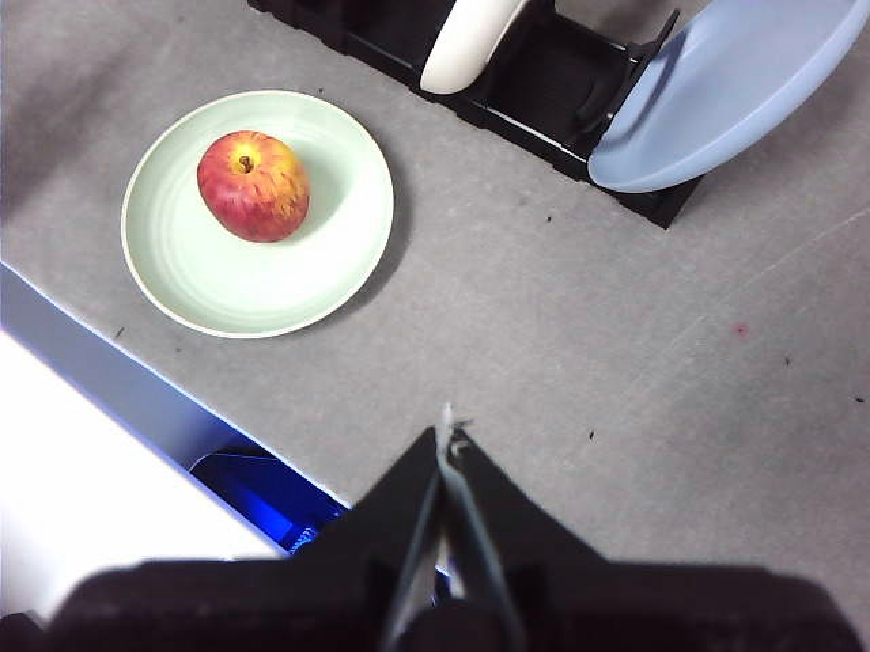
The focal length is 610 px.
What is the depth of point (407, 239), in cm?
46.9
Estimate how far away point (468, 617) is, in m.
0.063
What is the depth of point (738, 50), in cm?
40.2
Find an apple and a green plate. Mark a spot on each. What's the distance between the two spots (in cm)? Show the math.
Apple: at (252, 179), depth ≈ 40.5 cm
Green plate: at (227, 285), depth ≈ 45.4 cm
Offset in the image plane ≈ 7.5 cm
Depth offset = 45.4 − 40.5 = 4.9 cm
Distance = √(offset in the image plane² + depth offset²) = √(7.5² + 4.9²) = 9.0 cm
